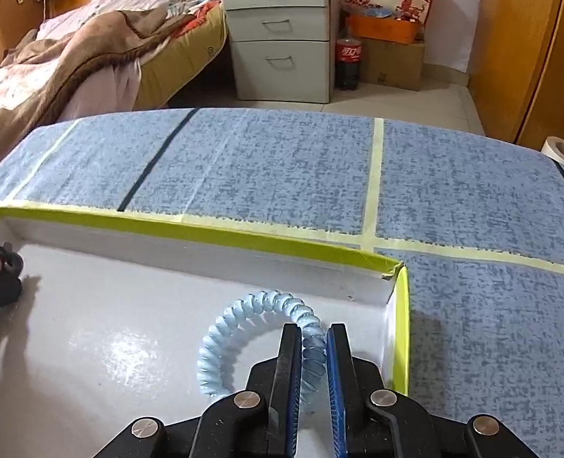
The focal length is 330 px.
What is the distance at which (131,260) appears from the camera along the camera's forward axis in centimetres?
16.6

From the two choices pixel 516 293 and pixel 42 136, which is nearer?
pixel 516 293

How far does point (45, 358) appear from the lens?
13.3 cm

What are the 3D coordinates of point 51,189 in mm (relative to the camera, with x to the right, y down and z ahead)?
(-196, -37, 230)

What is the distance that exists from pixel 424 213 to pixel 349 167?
0.06 m

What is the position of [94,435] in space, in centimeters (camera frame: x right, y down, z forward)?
(-8.6, 8.9, 10.9)

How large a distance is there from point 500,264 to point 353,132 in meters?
0.14

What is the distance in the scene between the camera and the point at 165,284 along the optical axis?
0.515ft

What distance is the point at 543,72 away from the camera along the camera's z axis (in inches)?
22.39

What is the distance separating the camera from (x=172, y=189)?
20.6cm

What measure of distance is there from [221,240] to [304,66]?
1189 millimetres

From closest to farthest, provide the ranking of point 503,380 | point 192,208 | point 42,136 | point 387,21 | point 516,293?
point 503,380 → point 516,293 → point 192,208 → point 42,136 → point 387,21

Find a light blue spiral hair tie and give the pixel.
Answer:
(227,327)

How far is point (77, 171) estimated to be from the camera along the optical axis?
0.789 ft

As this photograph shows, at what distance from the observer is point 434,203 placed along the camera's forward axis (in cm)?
17.7

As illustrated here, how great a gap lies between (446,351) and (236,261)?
10.1cm

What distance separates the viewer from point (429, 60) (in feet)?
4.44

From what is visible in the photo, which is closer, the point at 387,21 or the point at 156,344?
the point at 156,344
